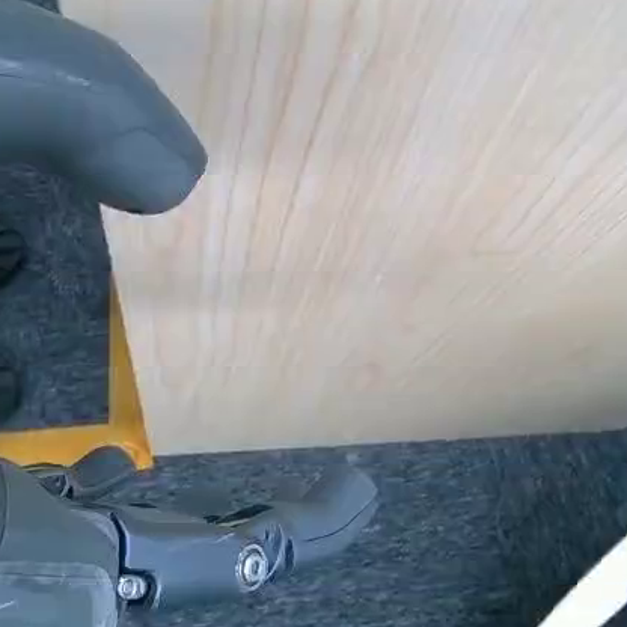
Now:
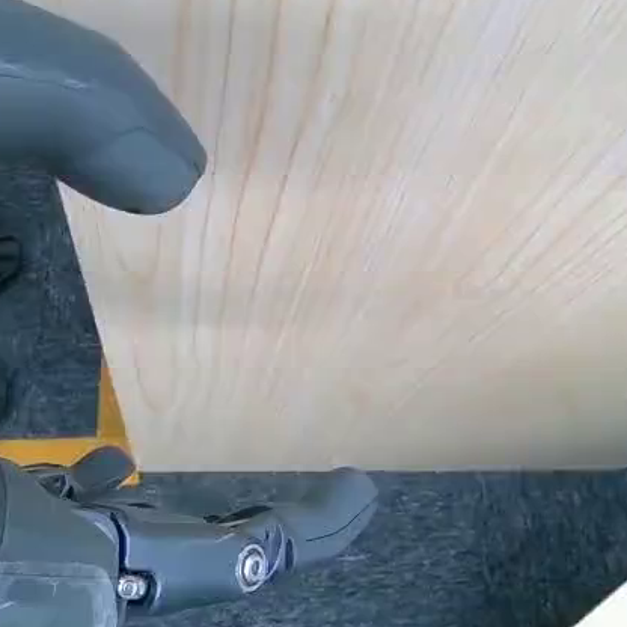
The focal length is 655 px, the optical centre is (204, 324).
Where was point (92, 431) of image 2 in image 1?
[104, 418]
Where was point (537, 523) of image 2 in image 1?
[547, 486]
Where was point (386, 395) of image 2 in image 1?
[398, 365]
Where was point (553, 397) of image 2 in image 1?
[561, 358]
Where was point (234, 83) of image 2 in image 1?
[260, 60]
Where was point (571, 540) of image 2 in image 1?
[581, 500]
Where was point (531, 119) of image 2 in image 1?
[544, 82]
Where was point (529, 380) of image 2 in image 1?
[538, 343]
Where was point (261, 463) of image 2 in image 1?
[274, 441]
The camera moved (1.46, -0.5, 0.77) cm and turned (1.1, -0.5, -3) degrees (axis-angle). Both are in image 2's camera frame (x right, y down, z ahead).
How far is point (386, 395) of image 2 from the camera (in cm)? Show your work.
Same point in image 1: (398, 365)
Lens distortion: small
Corrected for the turn = (398, 365) rotated by (-1.1, 0.5, 3) degrees = (402, 388)
Parallax in x = 402 - 386 = 16 px
Pixels from centre = 402 - 204 = 198 px
Depth = (focal length * move right - pixels from centre * move ahead) / parallax = (655 * 1.46 - 198 * 0.77) / 16 = (956.3 - 152.46) / 16 = 803.84 / 16 = 50.2 cm
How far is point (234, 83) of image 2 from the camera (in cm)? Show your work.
Same point in image 1: (260, 60)
Lens distortion: small
Corrected for the turn = (260, 60) rotated by (-1.1, 0.5, 3) degrees = (279, 78)
Parallax in x = 279 - 234 = 45 px
Pixels from centre = 279 - 204 = 75 px
Depth = (focal length * move right - pixels from centre * move ahead) / parallax = (655 * 1.46 - 75 * 0.77) / 45 = (956.3 - 57.75) / 45 = 898.55 / 45 = 20.0 cm
